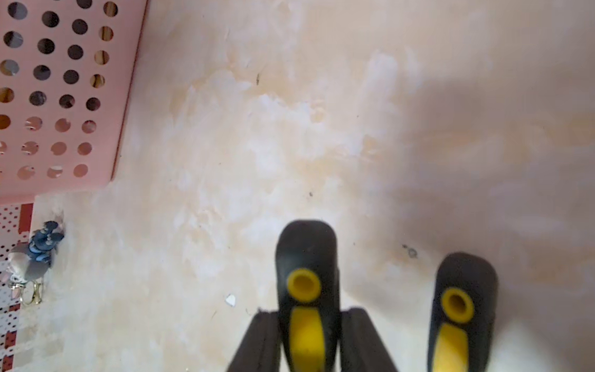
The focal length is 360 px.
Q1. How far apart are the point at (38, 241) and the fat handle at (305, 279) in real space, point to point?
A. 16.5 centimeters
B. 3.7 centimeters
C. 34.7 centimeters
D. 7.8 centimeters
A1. C

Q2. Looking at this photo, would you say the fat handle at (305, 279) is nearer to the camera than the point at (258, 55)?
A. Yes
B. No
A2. A

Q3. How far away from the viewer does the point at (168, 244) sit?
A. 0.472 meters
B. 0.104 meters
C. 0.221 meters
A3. C

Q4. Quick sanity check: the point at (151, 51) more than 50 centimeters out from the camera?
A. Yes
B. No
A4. B

